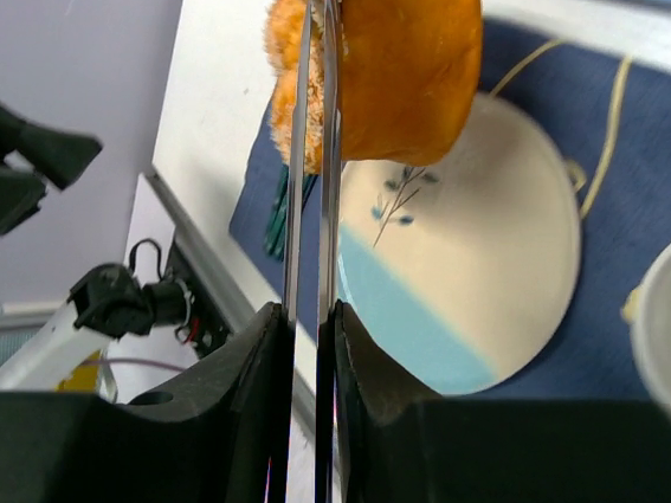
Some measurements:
distance camera the surface at [195, 344]
(in centimetres)
=> I'd say 63.8 cm.
distance from camera to the surface at [511, 104]? (in centimetres)
=> About 28.7 cm from the camera.
Range to the surface at [497, 471]? (in centimetres)
=> The depth is 3.0 cm.
Which one's further back, the surface at [265, 414] or the surface at [246, 179]?
=> The surface at [246, 179] is further away.
What's the depth of the surface at [556, 189] in this frame? (in centimetres)
=> Approximately 26.3 cm.
